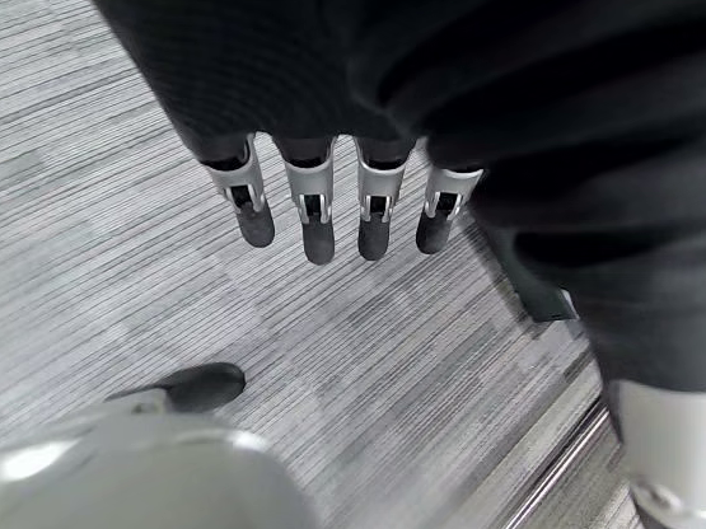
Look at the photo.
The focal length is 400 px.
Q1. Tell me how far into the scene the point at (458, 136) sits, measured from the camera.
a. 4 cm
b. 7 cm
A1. b

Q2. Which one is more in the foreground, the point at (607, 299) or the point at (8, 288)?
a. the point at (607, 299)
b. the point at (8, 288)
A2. a

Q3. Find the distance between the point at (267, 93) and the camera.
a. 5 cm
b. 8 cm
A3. b

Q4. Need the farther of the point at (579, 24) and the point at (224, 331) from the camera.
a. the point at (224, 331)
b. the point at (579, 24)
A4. a

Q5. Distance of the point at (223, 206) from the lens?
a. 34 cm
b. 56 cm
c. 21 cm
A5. b

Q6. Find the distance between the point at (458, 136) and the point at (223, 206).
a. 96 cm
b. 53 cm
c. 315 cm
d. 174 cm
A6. b

